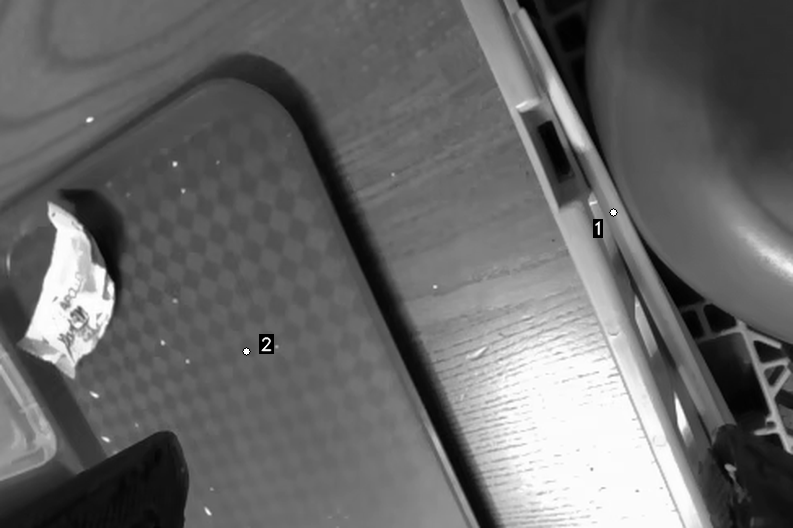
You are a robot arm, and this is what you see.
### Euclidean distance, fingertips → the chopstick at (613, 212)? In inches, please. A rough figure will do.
4 inches

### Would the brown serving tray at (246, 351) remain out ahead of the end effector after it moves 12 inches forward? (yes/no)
no

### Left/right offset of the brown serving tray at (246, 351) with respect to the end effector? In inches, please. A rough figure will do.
5 inches left

